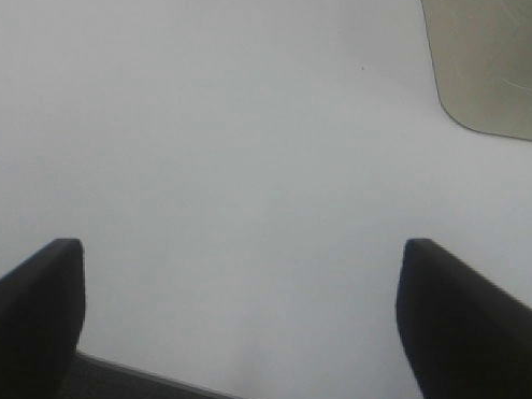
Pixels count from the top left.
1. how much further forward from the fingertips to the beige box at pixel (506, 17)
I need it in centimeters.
26.3
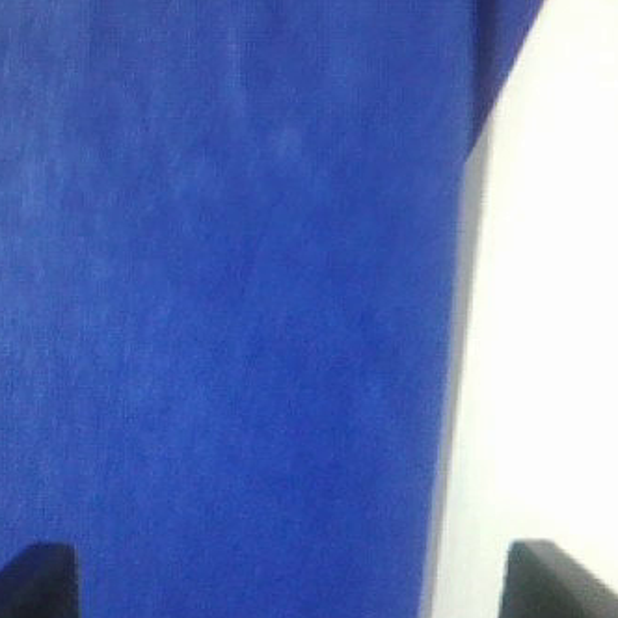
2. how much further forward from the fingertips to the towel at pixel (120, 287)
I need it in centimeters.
22.6
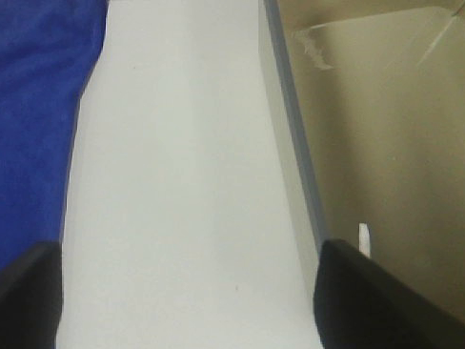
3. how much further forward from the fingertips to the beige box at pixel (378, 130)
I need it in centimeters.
35.4
